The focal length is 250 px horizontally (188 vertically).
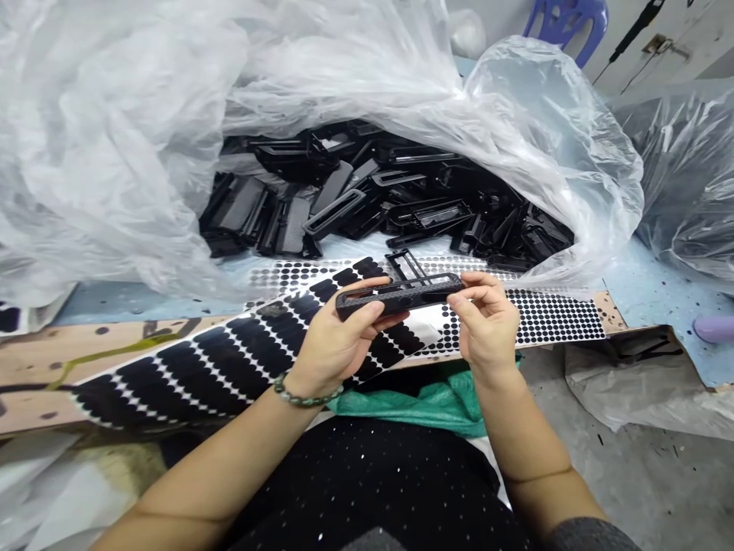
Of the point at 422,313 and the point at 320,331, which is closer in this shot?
the point at 320,331

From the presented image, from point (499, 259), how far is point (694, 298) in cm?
54.1

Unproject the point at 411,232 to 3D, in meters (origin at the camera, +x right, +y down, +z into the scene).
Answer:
(0.078, -0.104, 0.445)

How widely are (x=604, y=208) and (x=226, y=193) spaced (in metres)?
0.70

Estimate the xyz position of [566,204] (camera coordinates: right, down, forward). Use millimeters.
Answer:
(374, -186, 389)

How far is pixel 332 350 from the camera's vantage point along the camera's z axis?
232 millimetres

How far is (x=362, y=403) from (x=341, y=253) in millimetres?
327

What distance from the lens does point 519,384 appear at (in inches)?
8.34

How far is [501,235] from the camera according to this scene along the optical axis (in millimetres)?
414

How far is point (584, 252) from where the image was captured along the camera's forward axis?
0.36 meters

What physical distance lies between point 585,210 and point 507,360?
1.444 feet

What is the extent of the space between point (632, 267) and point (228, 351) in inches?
31.94

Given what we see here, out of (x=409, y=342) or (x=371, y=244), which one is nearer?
(x=409, y=342)

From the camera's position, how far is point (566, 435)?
872 mm

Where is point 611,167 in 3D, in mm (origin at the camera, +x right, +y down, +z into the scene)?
(472, -292, 373)

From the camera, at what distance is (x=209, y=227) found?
1.546ft

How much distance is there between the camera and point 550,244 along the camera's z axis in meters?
0.41

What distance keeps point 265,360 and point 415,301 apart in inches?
10.34

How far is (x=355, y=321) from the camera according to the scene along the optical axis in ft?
0.76

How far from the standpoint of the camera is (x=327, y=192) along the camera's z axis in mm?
444

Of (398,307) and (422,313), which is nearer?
(398,307)
